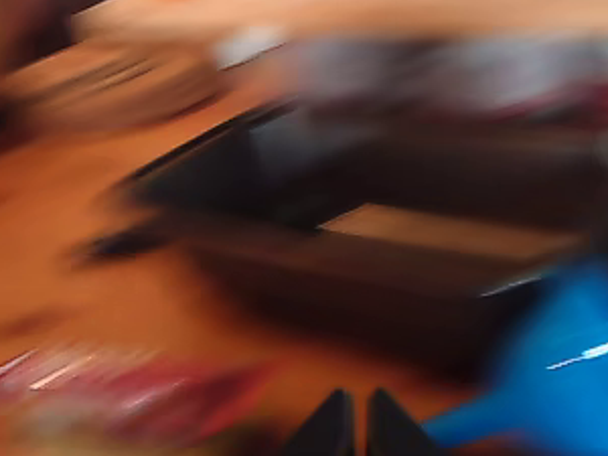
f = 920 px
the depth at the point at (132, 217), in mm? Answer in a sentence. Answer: The distance from the camera to the point at (132, 217) is 504 mm.
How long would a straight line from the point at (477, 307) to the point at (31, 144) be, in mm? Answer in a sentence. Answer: The direct distance between the point at (477, 307) and the point at (31, 144) works out to 614 mm.
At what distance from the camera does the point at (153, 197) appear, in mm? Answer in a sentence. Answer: The camera sees the point at (153, 197) at a depth of 541 mm.
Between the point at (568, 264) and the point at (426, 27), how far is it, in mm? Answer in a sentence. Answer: From the point at (426, 27) to the point at (568, 264) it is 182 mm.
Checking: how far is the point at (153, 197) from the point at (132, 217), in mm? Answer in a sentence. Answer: A straight line from the point at (153, 197) to the point at (132, 217) would be 39 mm long.
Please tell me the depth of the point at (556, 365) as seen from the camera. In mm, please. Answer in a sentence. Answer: The point at (556, 365) has a depth from the camera of 327 mm.
